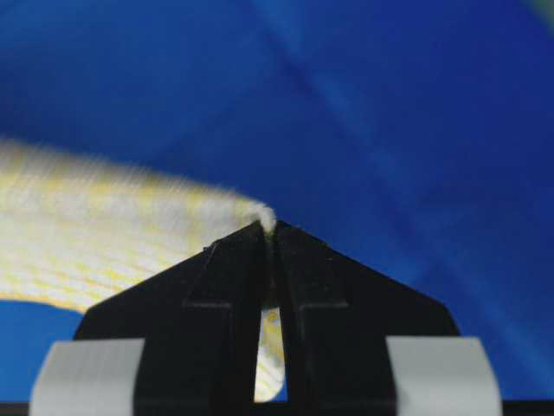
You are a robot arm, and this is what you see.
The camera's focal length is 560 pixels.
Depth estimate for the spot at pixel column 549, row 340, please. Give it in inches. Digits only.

10.0

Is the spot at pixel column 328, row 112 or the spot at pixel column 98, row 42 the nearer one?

spot at pixel column 328, row 112

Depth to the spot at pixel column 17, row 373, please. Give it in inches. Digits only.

11.8

